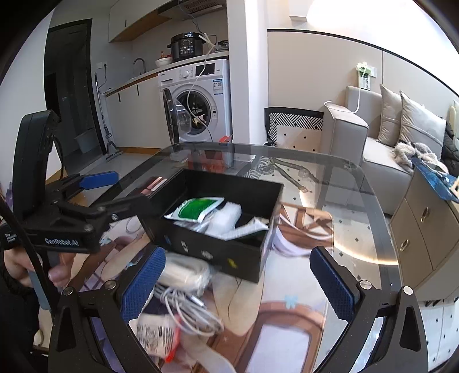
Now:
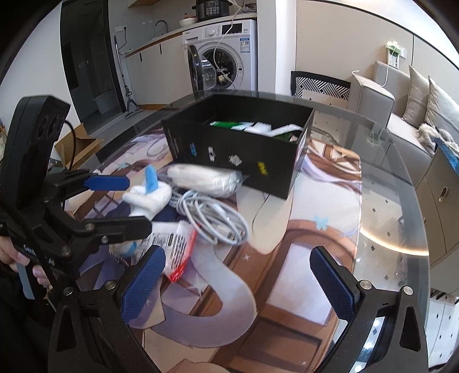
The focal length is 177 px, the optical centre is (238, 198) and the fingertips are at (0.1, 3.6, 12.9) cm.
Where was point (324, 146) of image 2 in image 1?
[296, 211]
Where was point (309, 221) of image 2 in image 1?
[279, 302]
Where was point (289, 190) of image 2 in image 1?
[260, 274]
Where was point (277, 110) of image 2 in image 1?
[247, 187]
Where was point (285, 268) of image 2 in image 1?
[259, 344]
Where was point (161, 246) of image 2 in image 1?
[153, 337]
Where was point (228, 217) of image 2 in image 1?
[204, 317]
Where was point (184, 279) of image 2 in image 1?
[176, 358]
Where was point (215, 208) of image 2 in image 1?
[192, 310]
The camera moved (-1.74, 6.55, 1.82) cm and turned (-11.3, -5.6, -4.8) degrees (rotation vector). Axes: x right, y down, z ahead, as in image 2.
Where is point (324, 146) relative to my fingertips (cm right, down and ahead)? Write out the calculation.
Same point in image 1: (296, 211)
Lens distortion: too large to triangulate
Depth: about 27.1 cm
Right of the camera: about 15.0 cm
Down from the camera: about -9.1 cm
Offset = (right, down, depth) - fingertips = (15.0, -9.1, 27.1) - (0.1, 3.6, 12.9) = (14.9, -12.7, 14.2) cm
If I closed now, would that point be between the fingertips? no
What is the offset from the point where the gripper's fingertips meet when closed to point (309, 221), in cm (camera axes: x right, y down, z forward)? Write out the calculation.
Same point in image 1: (279, 302)
Lens distortion: too large to triangulate
Depth: about 17.5 cm
Right of the camera: about 7.5 cm
Down from the camera: about 2.4 cm
Offset = (right, down, depth) - fingertips = (7.5, 2.4, 17.5) - (0.1, 3.6, 12.9) = (7.4, -1.2, 4.6) cm
If I closed now, would that point be between the fingertips? no
